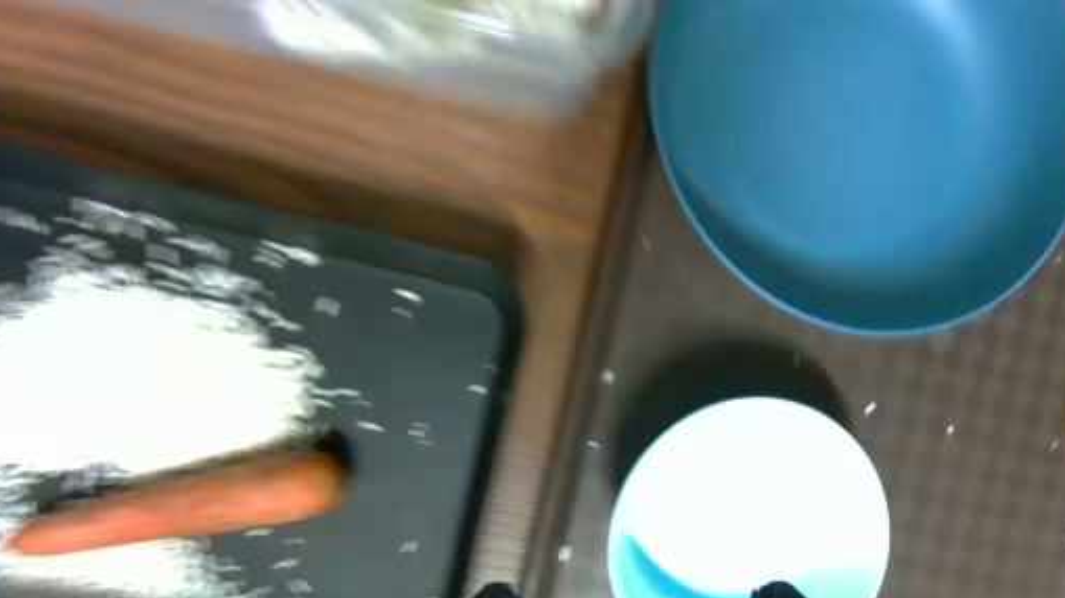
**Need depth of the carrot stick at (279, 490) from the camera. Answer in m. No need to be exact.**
0.27 m

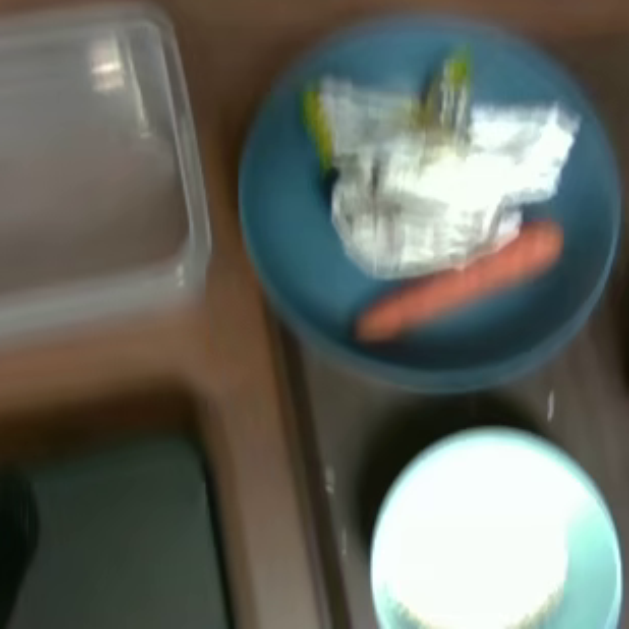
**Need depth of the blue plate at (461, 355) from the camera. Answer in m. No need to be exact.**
0.35 m

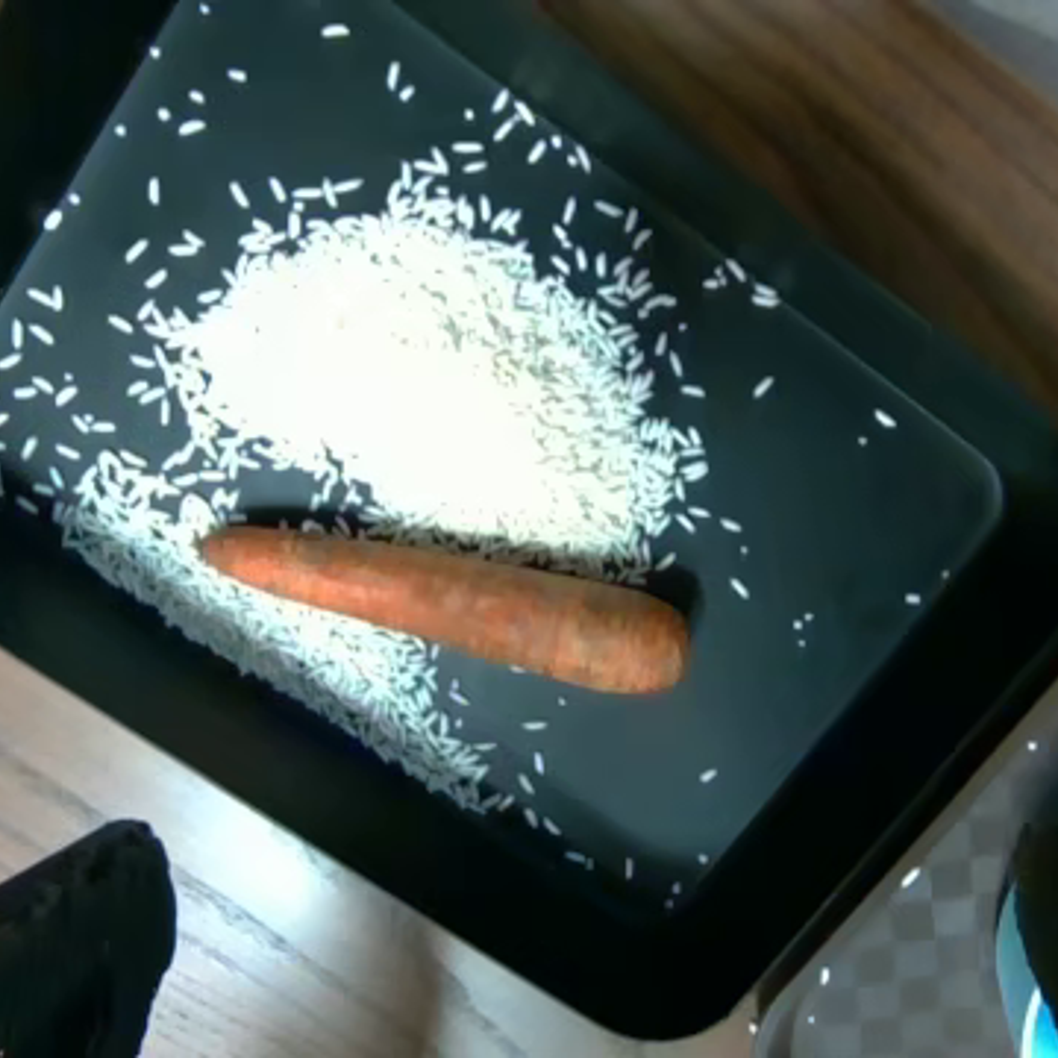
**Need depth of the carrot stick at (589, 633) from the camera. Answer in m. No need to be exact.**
0.24 m

